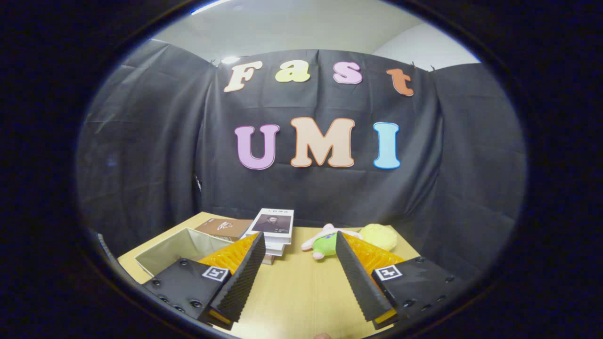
Q1. Distance, the spot at <321, 285> to the spot at <329, 129> in centimetres? Roughly is fine. Just the number.
A1. 90

Q2. Compute the depth of the spot at <368, 74> in camera coordinates. Measure in centimetres. Roughly is fine. Just the number.
A2. 82

Q3. The spot at <432, 197> — depth in centimetres? Roughly is fine. Just the number.
A3. 78

Q4. Is the spot at <221, 231> out past 40 cm from the camera?
A4. yes

Q5. The spot at <321, 285> is it farther from camera than the spot at <329, 129>?
A5. no

